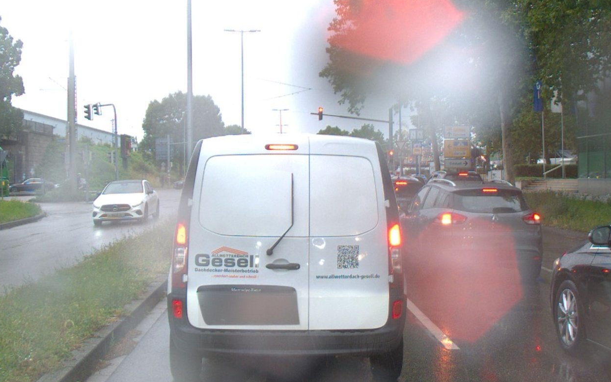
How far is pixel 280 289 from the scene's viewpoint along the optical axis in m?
5.47

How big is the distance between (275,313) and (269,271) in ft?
0.90

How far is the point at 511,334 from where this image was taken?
11347 millimetres

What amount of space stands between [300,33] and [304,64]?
205 millimetres

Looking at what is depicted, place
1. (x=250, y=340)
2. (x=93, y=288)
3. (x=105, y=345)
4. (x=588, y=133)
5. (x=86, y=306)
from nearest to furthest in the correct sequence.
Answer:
(x=250, y=340) < (x=105, y=345) < (x=86, y=306) < (x=93, y=288) < (x=588, y=133)

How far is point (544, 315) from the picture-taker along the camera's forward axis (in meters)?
11.5

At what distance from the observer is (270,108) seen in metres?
5.51

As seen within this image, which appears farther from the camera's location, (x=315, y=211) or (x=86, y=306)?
(x=86, y=306)

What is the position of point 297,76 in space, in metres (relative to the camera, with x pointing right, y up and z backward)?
(-0.05, 0.76, -5.47)

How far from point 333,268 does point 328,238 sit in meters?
0.20

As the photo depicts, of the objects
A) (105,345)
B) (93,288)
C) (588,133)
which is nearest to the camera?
(105,345)

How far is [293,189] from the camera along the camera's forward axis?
5.47 metres

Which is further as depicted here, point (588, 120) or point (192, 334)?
point (588, 120)

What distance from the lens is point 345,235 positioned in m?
5.50

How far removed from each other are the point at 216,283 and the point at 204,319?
0.83ft

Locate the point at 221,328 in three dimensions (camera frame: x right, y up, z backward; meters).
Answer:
(-0.58, -0.90, -5.45)

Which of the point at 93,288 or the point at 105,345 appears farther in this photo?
the point at 93,288

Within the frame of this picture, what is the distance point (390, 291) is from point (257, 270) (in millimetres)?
932

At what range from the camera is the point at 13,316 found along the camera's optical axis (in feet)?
25.0

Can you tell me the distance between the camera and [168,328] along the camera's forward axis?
541cm

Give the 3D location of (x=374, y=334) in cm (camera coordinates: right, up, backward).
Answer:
(47, -94, -546)

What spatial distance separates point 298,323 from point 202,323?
668 millimetres

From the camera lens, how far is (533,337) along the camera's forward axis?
36.8 ft
